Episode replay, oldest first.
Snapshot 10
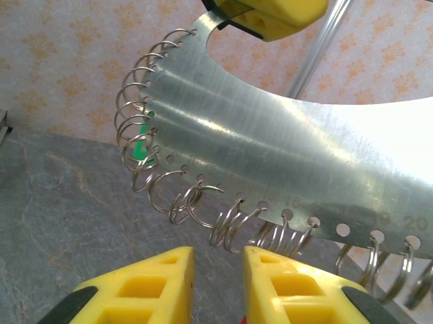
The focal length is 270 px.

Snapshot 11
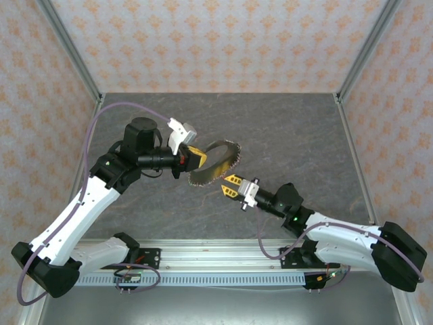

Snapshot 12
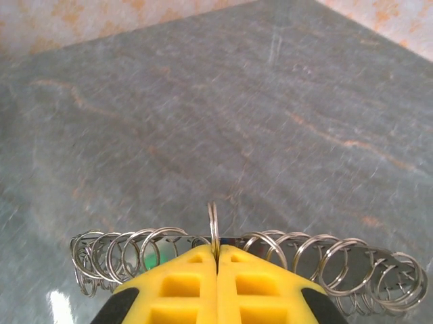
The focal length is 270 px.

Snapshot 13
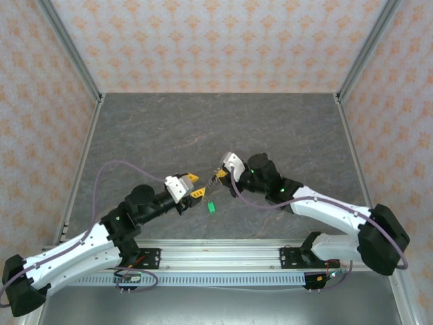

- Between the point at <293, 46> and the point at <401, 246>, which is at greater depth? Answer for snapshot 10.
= point at <293, 46>
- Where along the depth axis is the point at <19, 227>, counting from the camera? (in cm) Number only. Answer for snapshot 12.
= 27.8
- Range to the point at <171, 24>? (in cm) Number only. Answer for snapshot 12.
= 56.3
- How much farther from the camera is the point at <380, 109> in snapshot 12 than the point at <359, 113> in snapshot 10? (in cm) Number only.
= 29.5
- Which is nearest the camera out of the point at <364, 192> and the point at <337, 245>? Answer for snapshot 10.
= point at <364, 192>
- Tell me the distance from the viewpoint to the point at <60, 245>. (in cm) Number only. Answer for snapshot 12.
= 26.6
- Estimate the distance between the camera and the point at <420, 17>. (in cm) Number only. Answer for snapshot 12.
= 47.9
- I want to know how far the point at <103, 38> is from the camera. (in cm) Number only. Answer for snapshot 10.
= 57.9
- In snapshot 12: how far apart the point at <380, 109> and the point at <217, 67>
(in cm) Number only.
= 26.7
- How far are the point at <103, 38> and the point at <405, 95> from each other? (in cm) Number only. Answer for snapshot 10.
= 70.4
